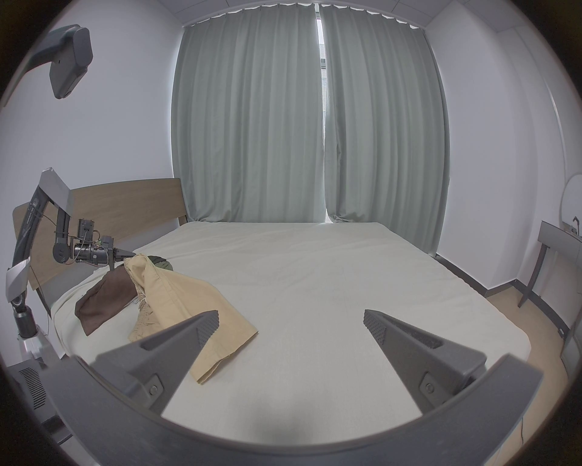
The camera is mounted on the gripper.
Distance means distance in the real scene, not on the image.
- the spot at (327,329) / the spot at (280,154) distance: 52.1 inches
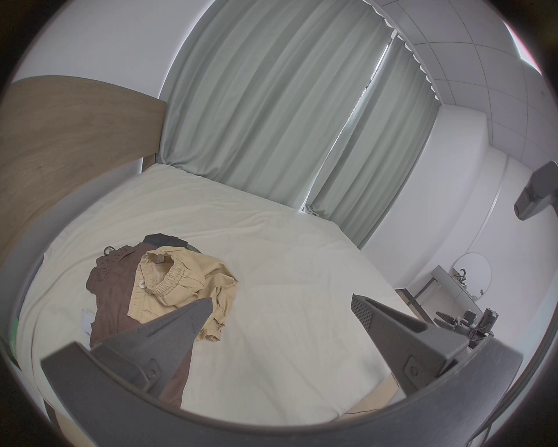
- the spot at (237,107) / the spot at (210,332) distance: 52.4 inches
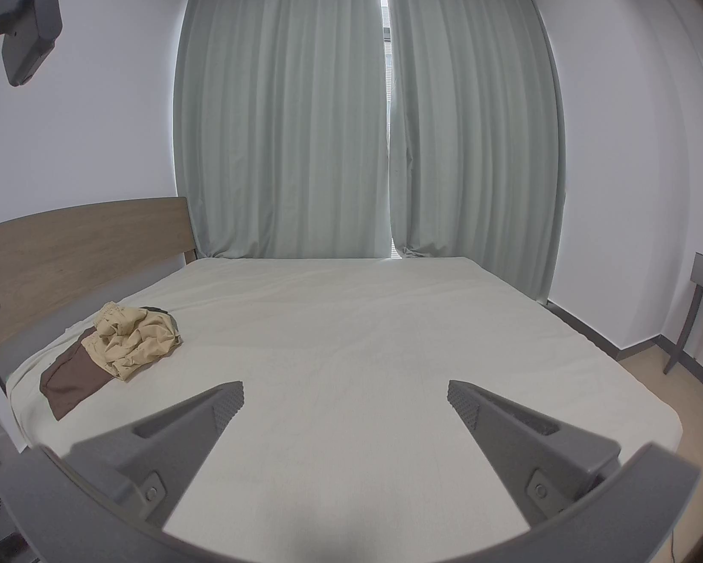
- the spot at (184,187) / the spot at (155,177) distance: 8.9 inches
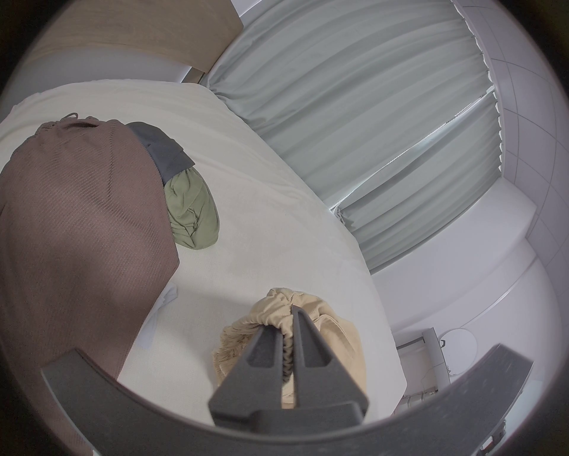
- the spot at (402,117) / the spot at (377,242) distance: 51.6 inches
